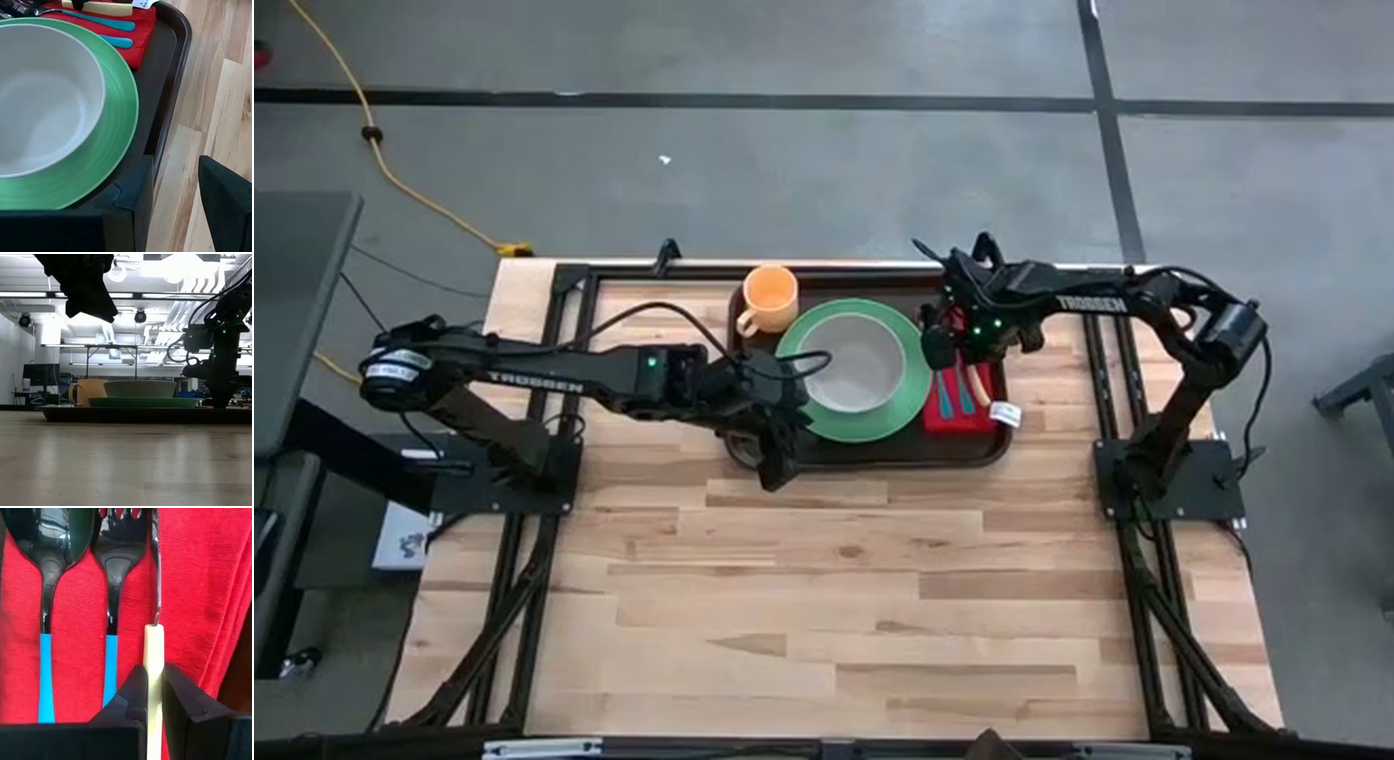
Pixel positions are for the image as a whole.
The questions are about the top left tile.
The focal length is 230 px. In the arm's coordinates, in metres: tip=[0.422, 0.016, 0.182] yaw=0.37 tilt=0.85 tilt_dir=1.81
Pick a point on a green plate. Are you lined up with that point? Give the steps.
Green plate: at (116, 133)
Where the gripper would land, going straight down: (145, 216)
Gap right in the picture ≈ -0.040 m
Gap up in the picture ≈ 0.085 m
Picture right, in the arm's axes = (cos(yaw), sin(yaw)) = (cos(0.37), sin(0.37)) = (0.932, 0.362)
Picture up, in the arm's axes = (-sin(yaw), cos(yaw)) = (-0.362, 0.932)
Move = gap right * picture right + gap up * picture up = -0.040 * (0.932, 0.362) + 0.085 * (-0.362, 0.932) = (-0.068, 0.065) m
Goal = tip + move = (0.422, 0.016) + (-0.068, 0.065) = (0.354, 0.081) m
Distance to move = sqrt((-0.068)^2 + 0.065^2) = 0.094 m
Lined up (within 0.02 m)? 0.094 >= 0.02, so no
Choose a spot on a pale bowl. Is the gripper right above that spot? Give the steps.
Pale bowl: at (10, 105)
Where the gripper would land, going straight down: (145, 216)
Gap right in the picture ≈ -0.170 m
Gap up in the picture ≈ 0.118 m
Picture right, in the arm's axes = (cos(yaw), sin(yaw)) = (cos(0.37), sin(0.37)) = (0.932, 0.362)
Picture up, in the arm's axes = (-sin(yaw), cos(yaw)) = (-0.362, 0.932)
Move = gap right * picture right + gap up * picture up = -0.170 * (0.932, 0.362) + 0.118 * (-0.362, 0.932) = (-0.201, 0.048) m
Goal = tip + move = (0.422, 0.016) + (-0.201, 0.048) = (0.221, 0.064) m
Distance to move = sqrt((-0.201)^2 + 0.048^2) = 0.207 m
Lined up (within 0.02 m)? 0.207 >= 0.02, so no
